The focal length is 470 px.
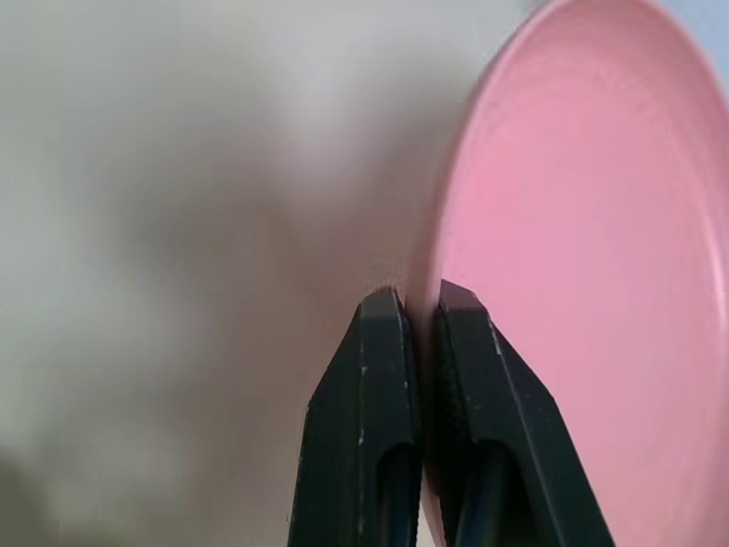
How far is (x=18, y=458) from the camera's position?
102 mm

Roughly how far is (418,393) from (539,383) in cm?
1.7

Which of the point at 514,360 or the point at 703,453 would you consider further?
the point at 703,453

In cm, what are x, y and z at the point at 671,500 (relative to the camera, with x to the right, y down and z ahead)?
(11.1, 8.2, 17.0)

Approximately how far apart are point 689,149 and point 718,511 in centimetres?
14.0

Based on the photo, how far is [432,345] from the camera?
75 mm

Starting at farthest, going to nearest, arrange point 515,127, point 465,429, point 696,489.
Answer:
1. point 696,489
2. point 515,127
3. point 465,429

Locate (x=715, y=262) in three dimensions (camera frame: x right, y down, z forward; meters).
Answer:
(0.149, -0.005, 0.200)

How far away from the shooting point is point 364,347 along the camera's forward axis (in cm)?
7.0

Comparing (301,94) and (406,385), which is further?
(301,94)

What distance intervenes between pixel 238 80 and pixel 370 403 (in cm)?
14.3

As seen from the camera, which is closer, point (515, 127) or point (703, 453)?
point (515, 127)

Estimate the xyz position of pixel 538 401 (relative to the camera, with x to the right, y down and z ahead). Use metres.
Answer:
(0.024, 0.018, 0.065)

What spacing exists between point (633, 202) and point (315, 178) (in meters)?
0.119

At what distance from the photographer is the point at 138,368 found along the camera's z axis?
4.89 inches

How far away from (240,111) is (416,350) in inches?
4.87

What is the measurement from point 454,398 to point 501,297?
0.067 m

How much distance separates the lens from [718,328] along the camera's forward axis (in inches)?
8.01

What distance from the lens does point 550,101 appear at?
0.457 ft

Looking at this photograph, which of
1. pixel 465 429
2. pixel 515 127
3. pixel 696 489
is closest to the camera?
pixel 465 429

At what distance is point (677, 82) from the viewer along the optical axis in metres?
0.174

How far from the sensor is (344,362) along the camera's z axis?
70 mm

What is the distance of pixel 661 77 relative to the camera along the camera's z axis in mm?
168
